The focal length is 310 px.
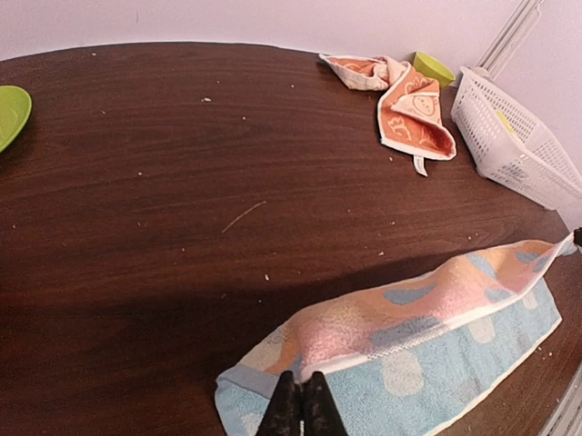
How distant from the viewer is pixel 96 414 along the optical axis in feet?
0.48

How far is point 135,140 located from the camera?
0.28 m

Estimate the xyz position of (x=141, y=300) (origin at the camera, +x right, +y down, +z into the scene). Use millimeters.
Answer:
(-115, 53, 200)

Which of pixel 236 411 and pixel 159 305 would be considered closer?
pixel 236 411

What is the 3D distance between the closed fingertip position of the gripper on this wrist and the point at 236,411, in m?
0.12

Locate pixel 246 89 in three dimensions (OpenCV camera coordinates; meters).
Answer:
(-0.070, -0.186, 0.381)

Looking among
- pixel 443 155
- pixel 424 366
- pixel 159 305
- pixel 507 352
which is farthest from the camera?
pixel 443 155

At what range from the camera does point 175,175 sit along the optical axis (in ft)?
0.88

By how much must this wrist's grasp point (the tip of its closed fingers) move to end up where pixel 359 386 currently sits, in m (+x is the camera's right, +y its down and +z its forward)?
(0.047, 0.071, 0.121)

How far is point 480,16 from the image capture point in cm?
55.6

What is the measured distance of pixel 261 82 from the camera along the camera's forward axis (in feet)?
1.32

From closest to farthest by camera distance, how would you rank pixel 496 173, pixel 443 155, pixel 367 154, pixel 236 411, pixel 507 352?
pixel 236 411
pixel 507 352
pixel 367 154
pixel 443 155
pixel 496 173

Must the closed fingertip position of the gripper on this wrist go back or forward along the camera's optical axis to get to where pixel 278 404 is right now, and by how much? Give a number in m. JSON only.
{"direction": "back", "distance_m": 0.021}

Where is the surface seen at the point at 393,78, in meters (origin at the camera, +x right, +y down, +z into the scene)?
(0.172, -0.271, 0.495)

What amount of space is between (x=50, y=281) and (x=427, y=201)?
0.41 m

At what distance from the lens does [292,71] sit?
44.8cm

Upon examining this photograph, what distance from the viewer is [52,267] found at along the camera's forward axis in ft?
0.60

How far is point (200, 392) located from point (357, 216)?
0.735 feet

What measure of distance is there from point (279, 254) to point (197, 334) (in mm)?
97

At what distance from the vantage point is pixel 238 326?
216 millimetres

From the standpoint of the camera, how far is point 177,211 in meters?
0.25

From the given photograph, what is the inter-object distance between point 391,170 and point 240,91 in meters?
0.23

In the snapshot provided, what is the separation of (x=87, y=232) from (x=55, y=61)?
0.32 meters

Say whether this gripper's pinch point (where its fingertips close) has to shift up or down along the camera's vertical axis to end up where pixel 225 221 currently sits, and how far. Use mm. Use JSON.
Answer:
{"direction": "up", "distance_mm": 58}

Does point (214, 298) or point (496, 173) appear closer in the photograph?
point (214, 298)

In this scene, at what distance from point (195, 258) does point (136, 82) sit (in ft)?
0.86

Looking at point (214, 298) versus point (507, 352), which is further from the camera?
point (507, 352)
